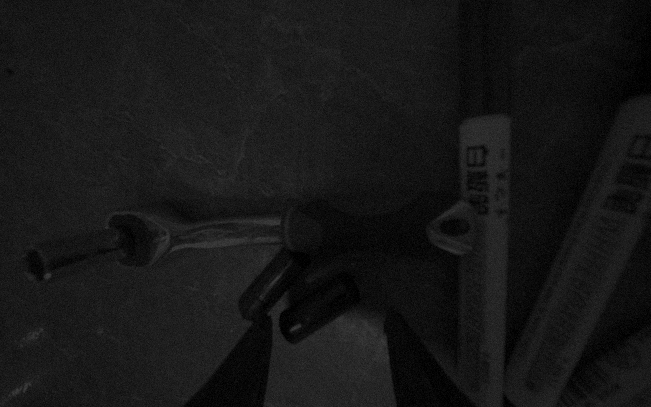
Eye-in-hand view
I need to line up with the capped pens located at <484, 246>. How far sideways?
That's 5.0cm right.
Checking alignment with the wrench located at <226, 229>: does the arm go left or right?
I'm going with left.
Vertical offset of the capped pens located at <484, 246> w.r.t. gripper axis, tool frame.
Approximately 4.1cm up.
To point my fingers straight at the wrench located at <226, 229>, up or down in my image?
Up, in the camera frame.
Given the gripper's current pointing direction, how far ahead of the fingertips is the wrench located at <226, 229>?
Approx. 1.9cm.
